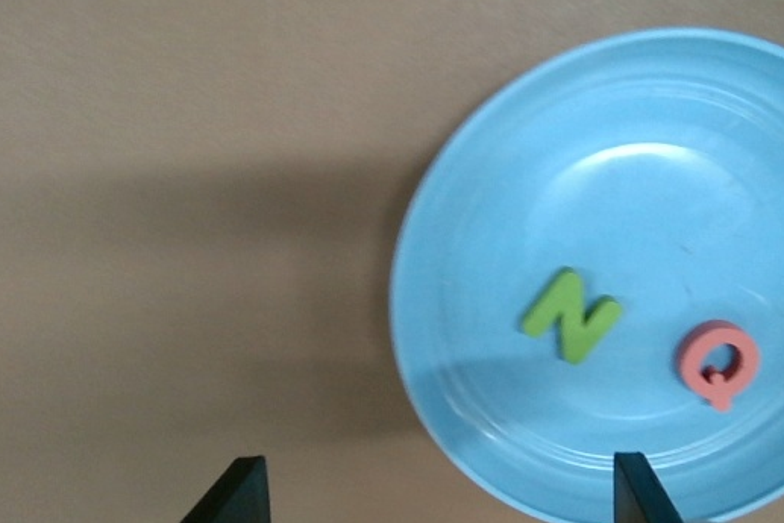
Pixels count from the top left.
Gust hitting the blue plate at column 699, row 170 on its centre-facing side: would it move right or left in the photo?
Right
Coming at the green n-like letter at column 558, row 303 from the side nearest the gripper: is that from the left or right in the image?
Left
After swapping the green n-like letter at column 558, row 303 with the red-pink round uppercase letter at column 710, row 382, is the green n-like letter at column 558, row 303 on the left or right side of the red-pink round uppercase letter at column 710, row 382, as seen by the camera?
Right
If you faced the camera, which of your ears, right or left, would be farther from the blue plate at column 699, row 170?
Right
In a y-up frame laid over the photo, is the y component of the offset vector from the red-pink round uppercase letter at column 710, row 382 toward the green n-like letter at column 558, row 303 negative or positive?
Positive
